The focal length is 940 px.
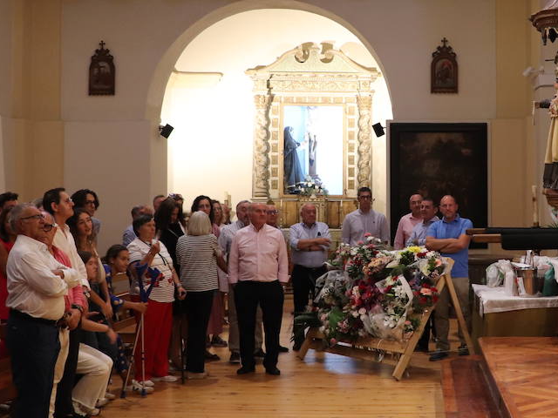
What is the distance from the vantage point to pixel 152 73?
497 inches

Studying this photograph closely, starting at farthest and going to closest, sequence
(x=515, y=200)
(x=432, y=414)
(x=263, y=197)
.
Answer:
(x=263, y=197)
(x=515, y=200)
(x=432, y=414)

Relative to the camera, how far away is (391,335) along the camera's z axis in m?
7.76

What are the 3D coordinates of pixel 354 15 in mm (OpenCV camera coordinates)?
(997, -2572, 12416)

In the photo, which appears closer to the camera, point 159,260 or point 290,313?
point 159,260

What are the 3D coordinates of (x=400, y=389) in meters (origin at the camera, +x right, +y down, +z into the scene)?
(0.94, 1.40, 7.27)

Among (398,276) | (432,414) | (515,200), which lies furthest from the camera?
(515,200)

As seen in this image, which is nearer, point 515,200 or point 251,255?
point 251,255

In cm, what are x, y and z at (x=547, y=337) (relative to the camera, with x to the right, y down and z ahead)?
(224, 108, 768)

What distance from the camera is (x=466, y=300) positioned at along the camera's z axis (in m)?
8.56

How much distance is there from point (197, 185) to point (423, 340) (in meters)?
7.88

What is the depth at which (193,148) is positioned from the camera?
642 inches

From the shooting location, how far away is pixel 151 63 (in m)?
12.7

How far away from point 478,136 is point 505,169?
0.56m

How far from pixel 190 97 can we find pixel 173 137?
737 millimetres

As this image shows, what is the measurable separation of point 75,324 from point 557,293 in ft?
13.9

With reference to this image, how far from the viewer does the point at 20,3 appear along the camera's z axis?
12790mm

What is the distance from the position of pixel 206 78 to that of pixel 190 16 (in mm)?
3373

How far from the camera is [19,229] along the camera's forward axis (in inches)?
209

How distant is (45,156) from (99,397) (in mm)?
6822

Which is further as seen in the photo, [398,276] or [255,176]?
[255,176]

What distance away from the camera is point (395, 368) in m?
7.94

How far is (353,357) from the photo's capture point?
27.1ft
